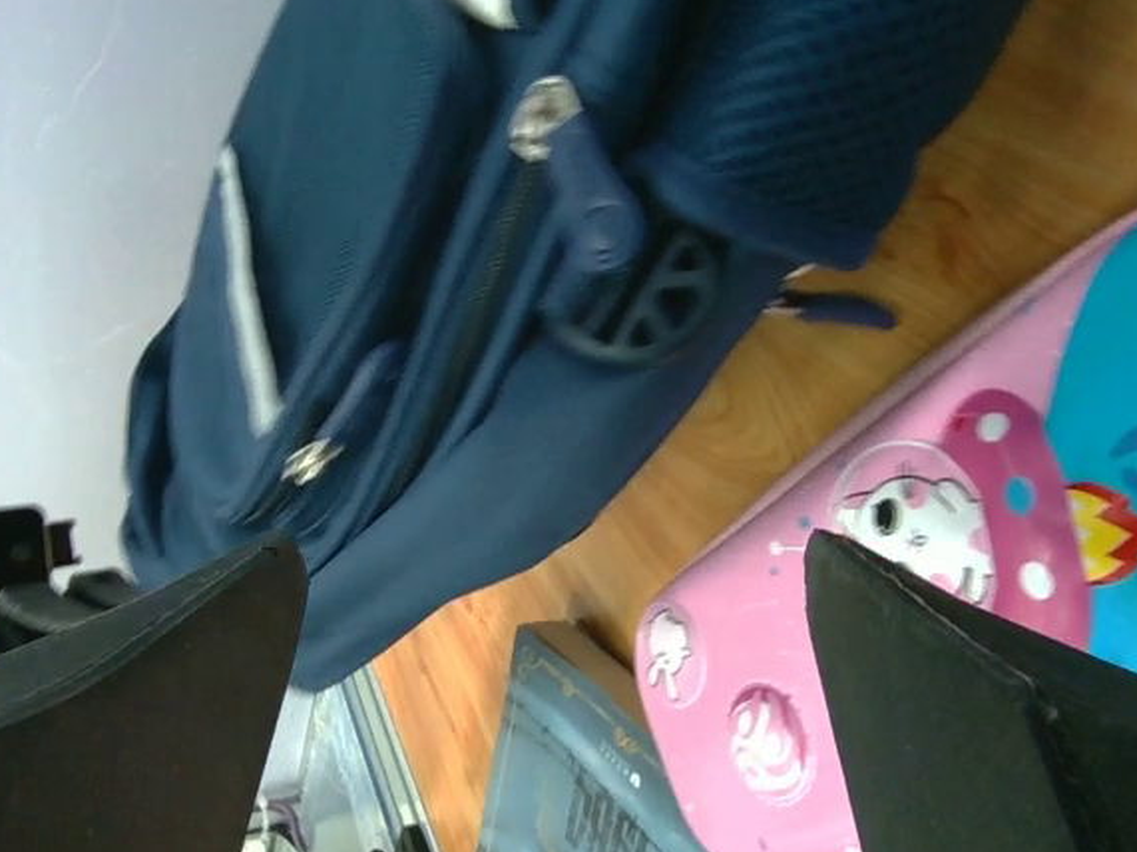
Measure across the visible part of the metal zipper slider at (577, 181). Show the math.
Physical size ≈ 3.9 cm
Edges: (528, 87), (623, 267)
Size in pixels = √((623 − 528)² + (267 − 87)²) = 204 px
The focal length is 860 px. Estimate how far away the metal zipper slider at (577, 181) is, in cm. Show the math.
Depth = focal length × physical size / size in pixels = 860 × 3.9 / 204 = 16.4 cm
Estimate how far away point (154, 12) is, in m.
0.410
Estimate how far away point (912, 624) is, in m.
0.100
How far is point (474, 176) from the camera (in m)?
0.177
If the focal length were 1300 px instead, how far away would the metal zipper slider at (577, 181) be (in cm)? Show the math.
Depth = focal length × physical size / size in pixels = 1300 × 3.9 / 204 = 24.9 cm
